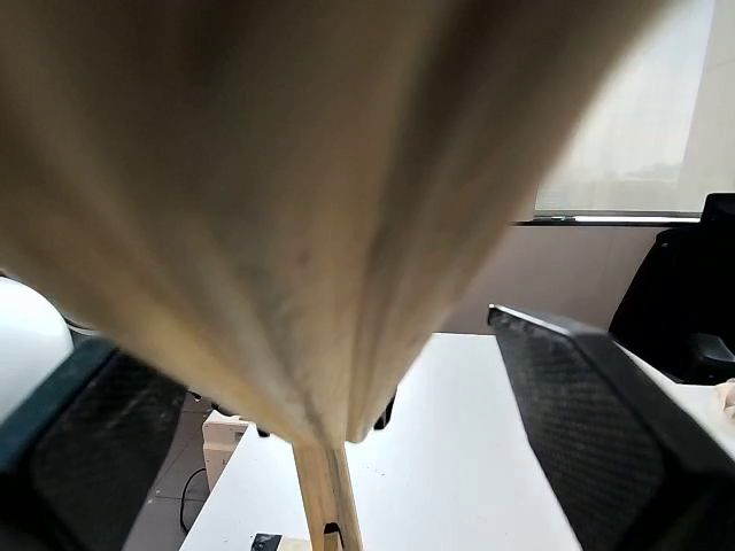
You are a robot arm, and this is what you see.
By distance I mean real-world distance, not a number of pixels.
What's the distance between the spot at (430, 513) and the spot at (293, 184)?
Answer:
45.1 cm
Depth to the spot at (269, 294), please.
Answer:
5.9 cm
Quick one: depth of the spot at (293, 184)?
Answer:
5.5 cm
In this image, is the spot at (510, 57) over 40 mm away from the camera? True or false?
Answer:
True
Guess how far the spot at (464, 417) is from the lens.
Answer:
56.5 cm
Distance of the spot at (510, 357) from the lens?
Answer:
8.9 cm
